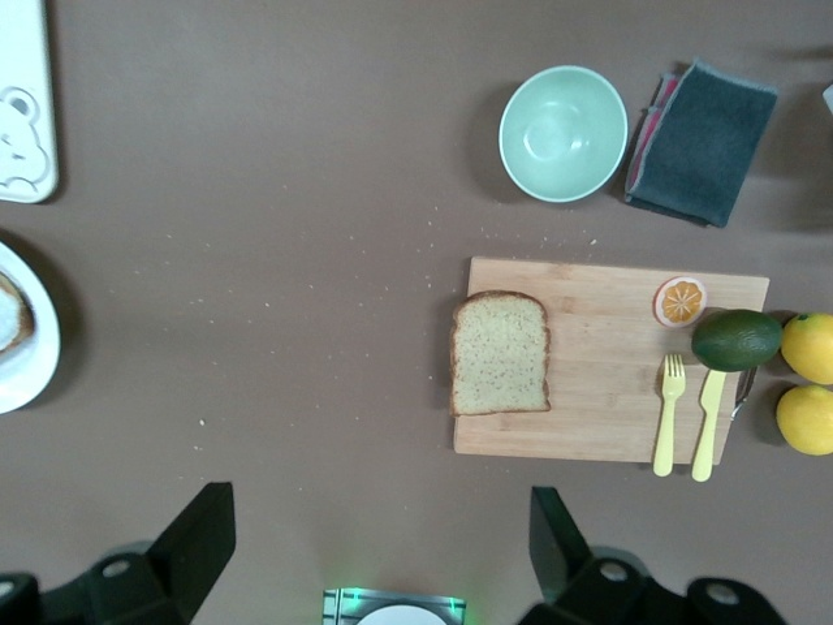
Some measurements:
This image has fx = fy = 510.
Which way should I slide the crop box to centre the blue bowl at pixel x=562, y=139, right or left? right
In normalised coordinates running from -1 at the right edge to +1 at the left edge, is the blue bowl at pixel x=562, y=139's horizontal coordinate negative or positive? negative
